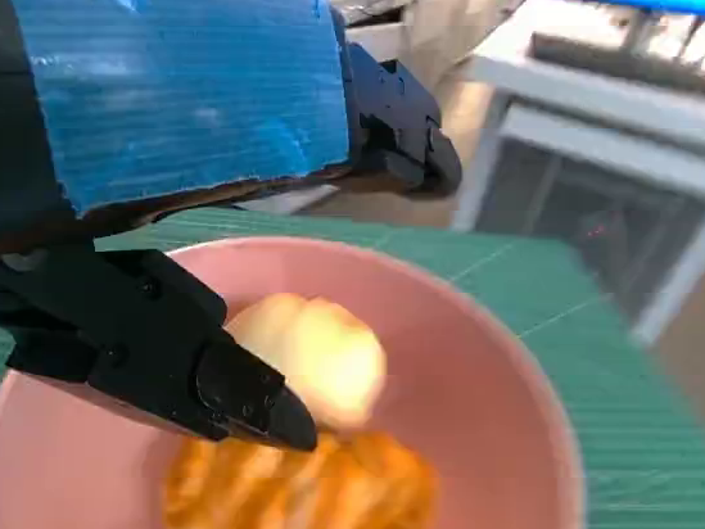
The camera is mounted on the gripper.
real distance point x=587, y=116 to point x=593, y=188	22.6 centimetres
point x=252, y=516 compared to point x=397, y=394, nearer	point x=252, y=516
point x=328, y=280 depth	27.4 centimetres
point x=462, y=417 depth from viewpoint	24.4 centimetres
